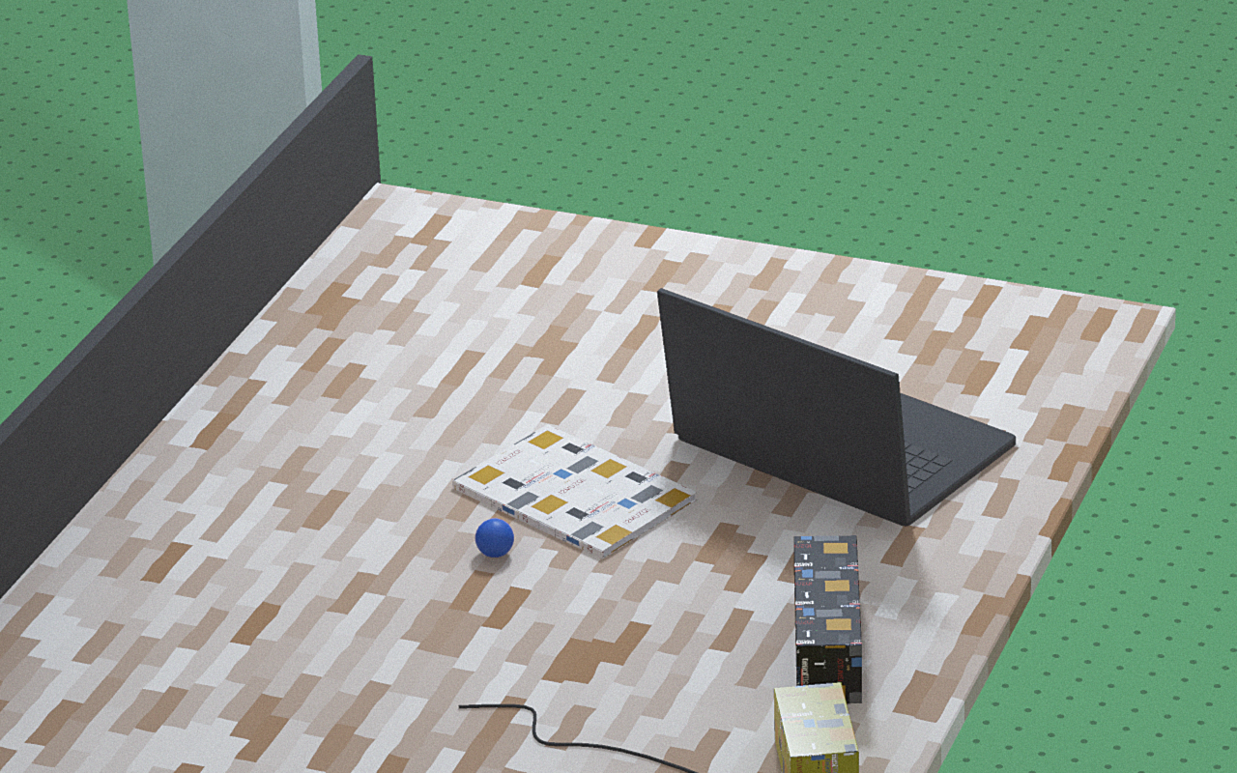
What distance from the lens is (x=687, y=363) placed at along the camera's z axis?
15.406 ft

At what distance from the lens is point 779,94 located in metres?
7.220

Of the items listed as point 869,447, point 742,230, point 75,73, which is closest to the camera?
point 869,447

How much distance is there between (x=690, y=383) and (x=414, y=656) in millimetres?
503

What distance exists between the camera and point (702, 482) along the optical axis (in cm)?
470.2

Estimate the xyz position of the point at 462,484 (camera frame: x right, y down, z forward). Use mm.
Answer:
(-175, 110, 4694)

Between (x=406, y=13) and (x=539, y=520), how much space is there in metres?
3.045

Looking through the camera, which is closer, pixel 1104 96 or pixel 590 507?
pixel 590 507

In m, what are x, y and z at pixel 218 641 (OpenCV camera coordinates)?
(-0.424, 0.271, 4.460)

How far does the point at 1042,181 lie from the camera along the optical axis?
22.697 feet

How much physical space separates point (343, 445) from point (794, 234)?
6.909 feet

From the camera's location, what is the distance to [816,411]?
4.598 metres

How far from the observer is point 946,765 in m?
5.526

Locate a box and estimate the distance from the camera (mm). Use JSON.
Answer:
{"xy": [814, 730], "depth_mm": 4177}

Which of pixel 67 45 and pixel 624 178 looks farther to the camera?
pixel 67 45

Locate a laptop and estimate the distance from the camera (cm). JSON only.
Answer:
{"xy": [815, 415], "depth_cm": 460.2}

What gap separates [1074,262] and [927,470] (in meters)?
2.051

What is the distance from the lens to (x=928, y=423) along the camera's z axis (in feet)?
15.659

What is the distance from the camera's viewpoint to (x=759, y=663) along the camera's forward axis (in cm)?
439.3
